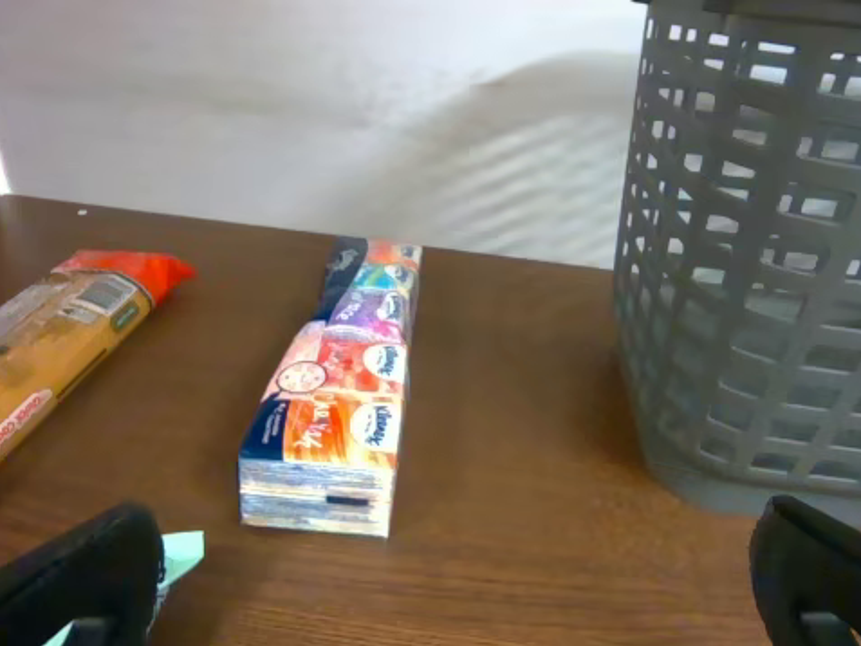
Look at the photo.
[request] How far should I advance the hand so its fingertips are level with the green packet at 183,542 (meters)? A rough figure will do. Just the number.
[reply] 0.11
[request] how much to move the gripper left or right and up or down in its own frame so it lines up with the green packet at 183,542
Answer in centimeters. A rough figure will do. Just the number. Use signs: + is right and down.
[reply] -12, 11
